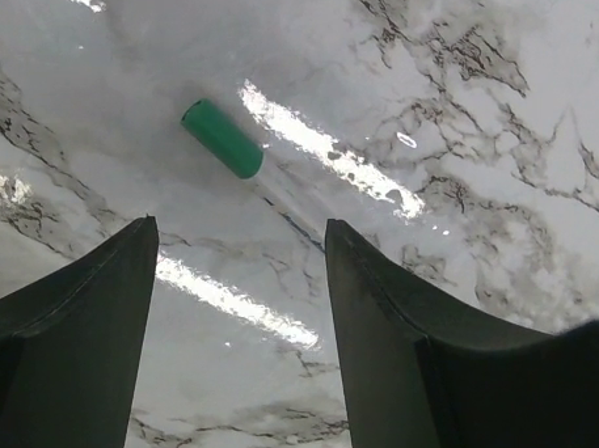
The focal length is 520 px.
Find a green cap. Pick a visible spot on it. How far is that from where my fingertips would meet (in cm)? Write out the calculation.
Where the fingertips would meet: pixel (241, 232), depth ≈ 14.9 cm
Green cap: pixel (211, 127), depth ≈ 17.5 cm
Ahead = object depth − fingertip depth = 17.5 − 14.9 = 2.6 cm
Right of the fingertips ≈ -1.1 cm
Down from the fingertips ≈ -3.2 cm
Straight-line distance = √(ahead² + right² + down²) = √(2.6² + (-1.1)² + (-3.2)²) = 4.3 cm
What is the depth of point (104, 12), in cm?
16.3
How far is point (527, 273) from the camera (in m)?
0.238
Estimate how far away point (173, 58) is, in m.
0.172
